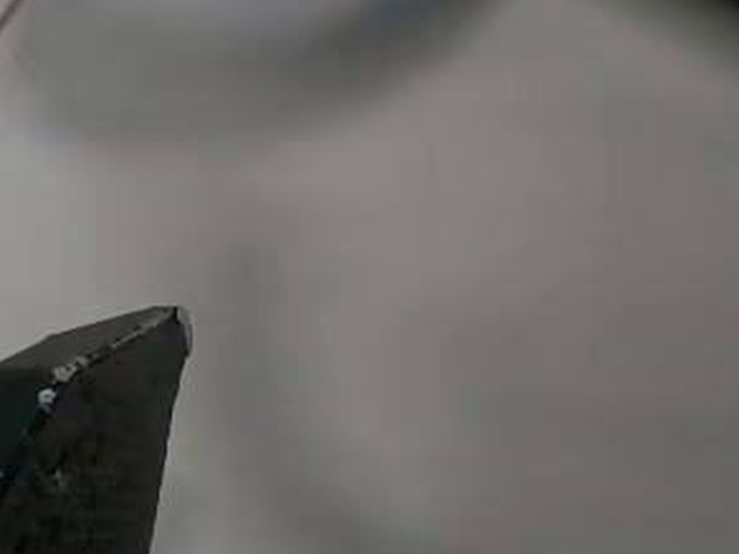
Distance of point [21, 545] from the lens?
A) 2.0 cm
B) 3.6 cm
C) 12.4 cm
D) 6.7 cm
D

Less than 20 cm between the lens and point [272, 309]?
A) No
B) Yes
B

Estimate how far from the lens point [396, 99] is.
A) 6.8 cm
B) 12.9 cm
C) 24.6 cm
B

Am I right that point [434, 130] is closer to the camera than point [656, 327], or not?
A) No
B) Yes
A

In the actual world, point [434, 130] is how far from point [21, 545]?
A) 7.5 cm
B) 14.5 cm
A

